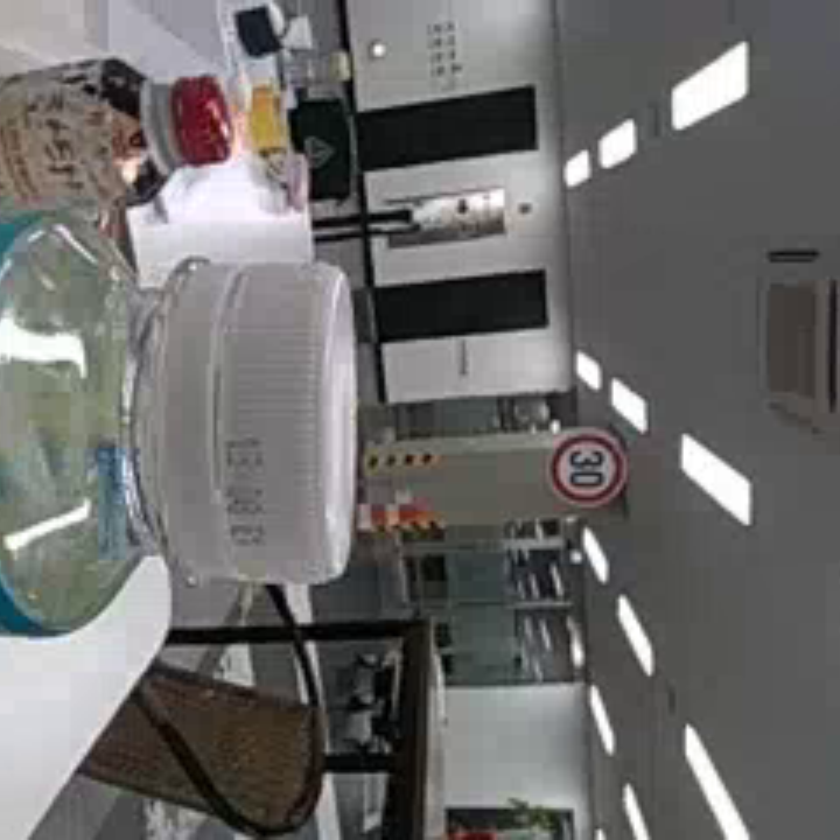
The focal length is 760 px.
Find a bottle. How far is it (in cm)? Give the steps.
Position in the image: (75, 134)
Edges: (63, 64), (91, 209)
Span in the image = sqrt((91 - 63)**2 + (209 - 64)**2) = 148 px
Real span ~ 6.1 cm
Depth = focal length * real span / span in the image = 760 * 6.1 / 148 = 31.3 cm
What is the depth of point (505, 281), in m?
8.538
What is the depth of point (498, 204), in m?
8.435
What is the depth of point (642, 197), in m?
5.679
